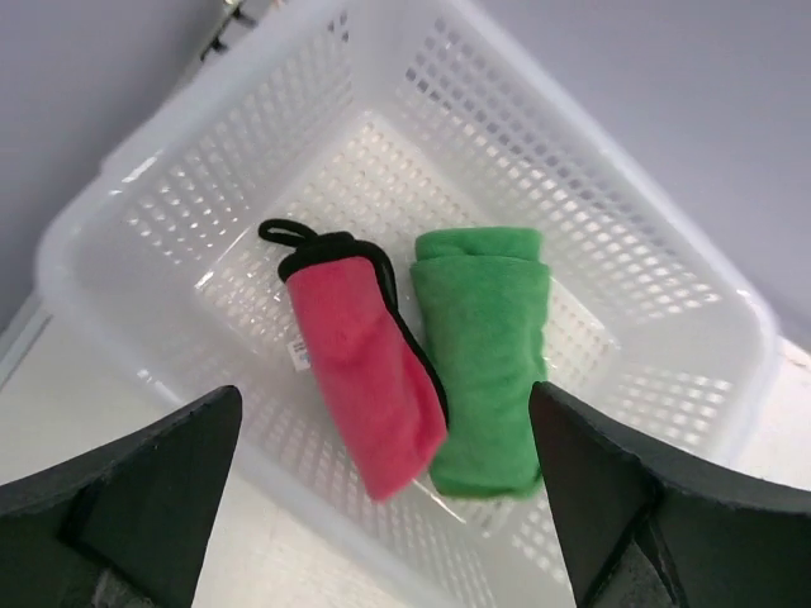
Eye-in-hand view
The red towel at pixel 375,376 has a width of 5.7 centimeters.
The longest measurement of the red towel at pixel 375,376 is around 14.5 centimeters.
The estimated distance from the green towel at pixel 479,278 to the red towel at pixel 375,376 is 7.8 centimeters.
